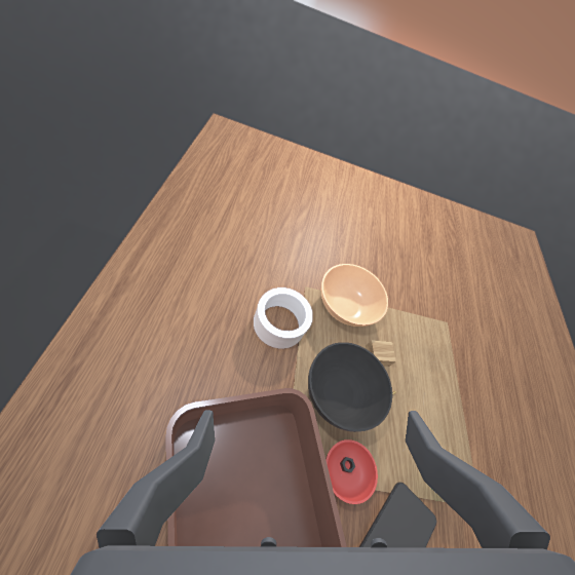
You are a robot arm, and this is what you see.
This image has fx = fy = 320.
(1) the camera and the block seen at [382, 351] more than 800mm apart?
Solution: no
(2) Does the bin seen at [257, 475] fall at a range of less than 300mm from the camera?
Solution: no
(3) The point at [420, 413] or the phone seen at [403, 521], farther from camera?
Solution: That's the point at [420, 413].
(4) How far off is the bin seen at [257, 475] from the block seen at [382, 351]?
Solution: Somewhere around 302mm.
